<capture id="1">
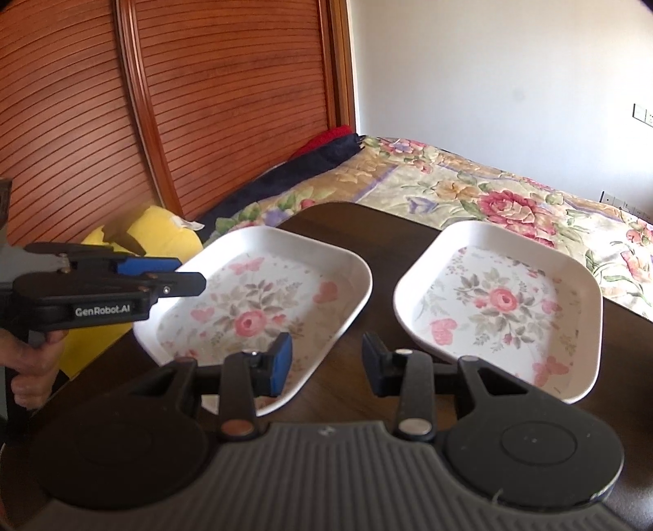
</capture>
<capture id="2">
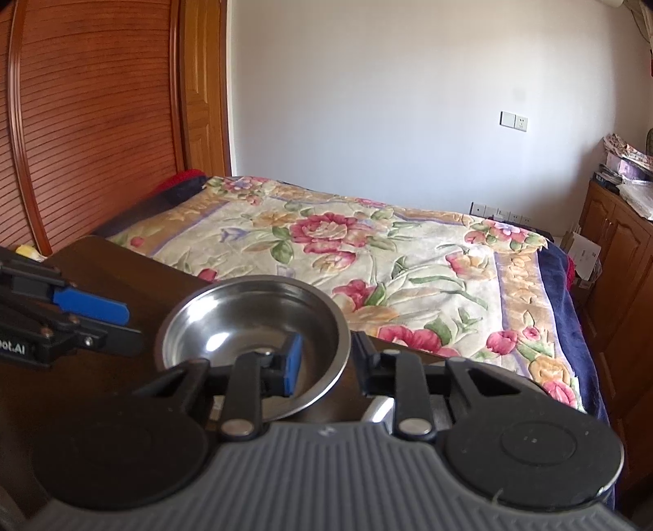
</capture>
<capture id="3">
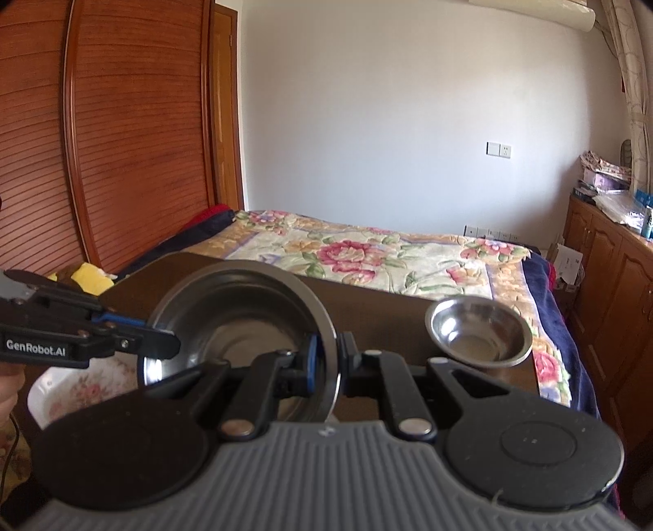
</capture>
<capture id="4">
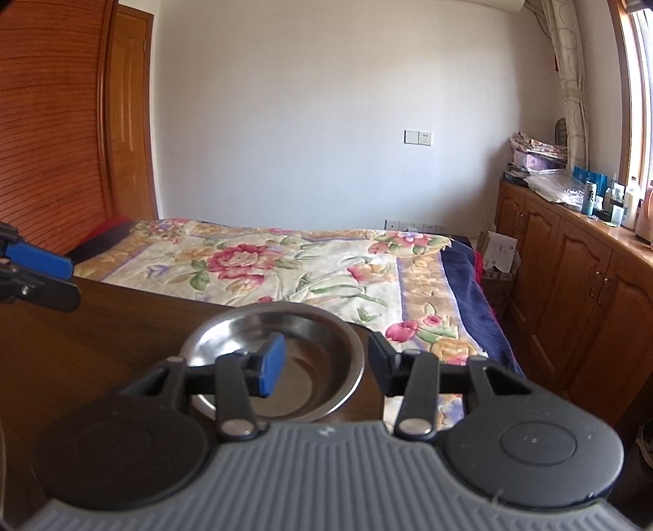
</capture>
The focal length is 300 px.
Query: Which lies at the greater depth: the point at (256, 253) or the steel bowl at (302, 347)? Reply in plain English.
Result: The point at (256, 253) is further away.
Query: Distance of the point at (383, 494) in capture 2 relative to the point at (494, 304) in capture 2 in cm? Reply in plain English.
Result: Somewhere around 78 centimeters.
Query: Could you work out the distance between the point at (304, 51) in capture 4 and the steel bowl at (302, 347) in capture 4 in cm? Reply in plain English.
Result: Straight line: 201 centimeters.
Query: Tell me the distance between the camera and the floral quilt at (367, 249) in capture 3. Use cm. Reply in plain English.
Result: I'd estimate 126 centimeters.
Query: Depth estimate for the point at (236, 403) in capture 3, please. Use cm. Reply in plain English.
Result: The point at (236, 403) in capture 3 sits about 7 centimeters away.
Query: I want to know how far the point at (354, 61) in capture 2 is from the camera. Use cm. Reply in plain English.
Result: 156 centimeters from the camera.
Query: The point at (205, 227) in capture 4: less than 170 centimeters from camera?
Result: yes
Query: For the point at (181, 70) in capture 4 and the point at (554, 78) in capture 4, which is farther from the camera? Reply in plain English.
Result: The point at (181, 70) in capture 4 is further.
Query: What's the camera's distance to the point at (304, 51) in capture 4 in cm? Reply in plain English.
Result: The camera is 160 centimeters from the point at (304, 51) in capture 4.
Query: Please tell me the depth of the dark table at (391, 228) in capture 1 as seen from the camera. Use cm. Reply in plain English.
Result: That's 29 centimeters.
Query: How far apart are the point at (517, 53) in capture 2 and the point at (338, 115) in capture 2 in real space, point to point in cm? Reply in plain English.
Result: Somewhere around 123 centimeters.
